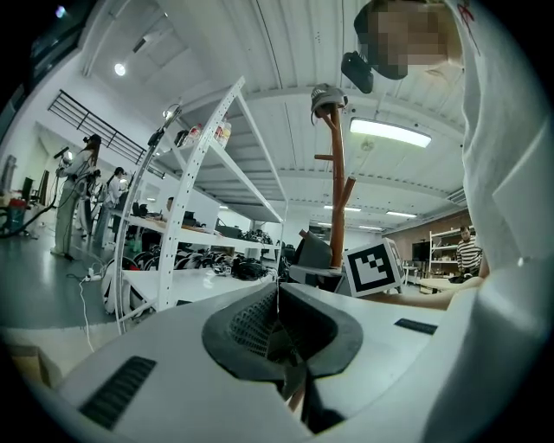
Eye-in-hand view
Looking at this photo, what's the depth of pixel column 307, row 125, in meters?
Roughly 1.75 metres.
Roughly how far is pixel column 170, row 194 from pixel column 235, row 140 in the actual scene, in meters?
Around 4.68 metres.
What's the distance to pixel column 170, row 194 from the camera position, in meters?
4.05 metres.
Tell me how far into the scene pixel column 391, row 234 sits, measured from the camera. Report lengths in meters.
Its depth is about 4.15 metres.
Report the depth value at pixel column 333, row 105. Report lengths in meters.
Roughly 0.37 metres.
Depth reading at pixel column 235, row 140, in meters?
Close to 1.01 metres.
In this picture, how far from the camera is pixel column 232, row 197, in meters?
Looks like 1.29 metres.
